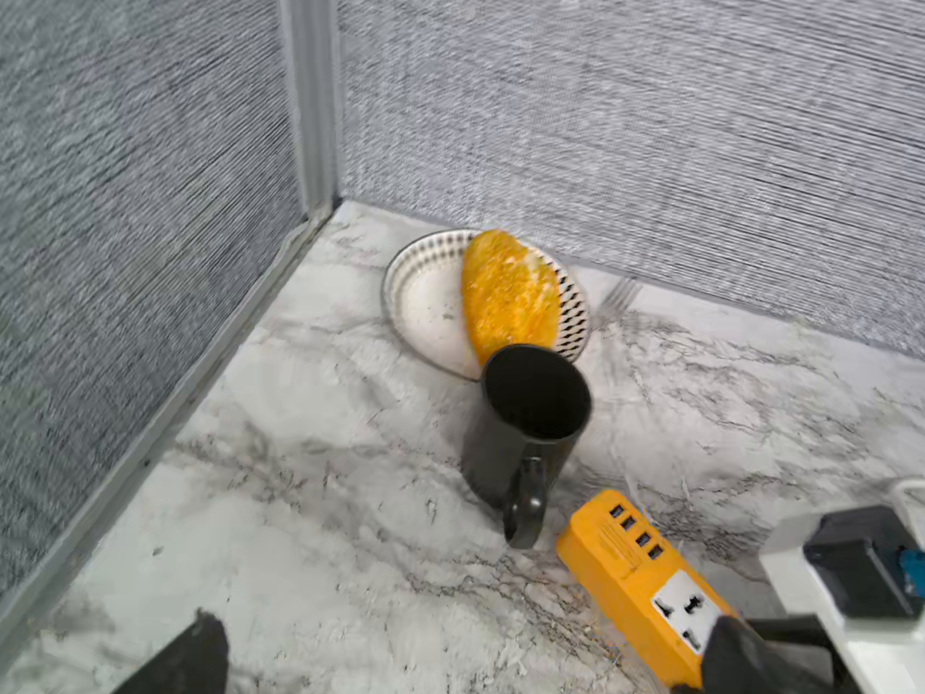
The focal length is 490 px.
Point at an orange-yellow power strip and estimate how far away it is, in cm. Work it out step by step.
Position in the image: (650, 590)
Edges: (614, 622), (682, 557)
Apparent size = sqrt((682 - 614)^2 + (622 - 557)^2) = 94 px
True size ≈ 5.5 cm
Distance = focal length * true size / apparent size = 490 * 5.5 / 94 = 28.7 cm
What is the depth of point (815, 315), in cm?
58.0
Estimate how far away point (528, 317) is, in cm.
41.7
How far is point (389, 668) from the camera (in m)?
0.292
